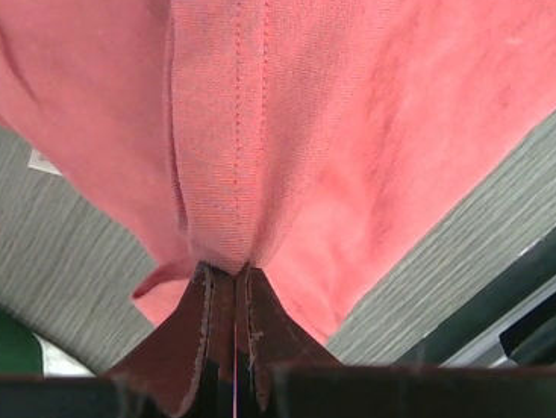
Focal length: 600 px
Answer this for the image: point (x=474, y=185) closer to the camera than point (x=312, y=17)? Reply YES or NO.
NO

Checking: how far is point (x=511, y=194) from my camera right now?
233 millimetres or so.

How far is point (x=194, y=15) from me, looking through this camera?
The depth is 144 millimetres.

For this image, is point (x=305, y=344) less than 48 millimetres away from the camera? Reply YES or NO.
NO

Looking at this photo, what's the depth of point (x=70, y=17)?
Its depth is about 173 millimetres.

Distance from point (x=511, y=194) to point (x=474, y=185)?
Roughly 27 millimetres.

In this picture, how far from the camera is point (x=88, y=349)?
Somewhere near 274 millimetres.

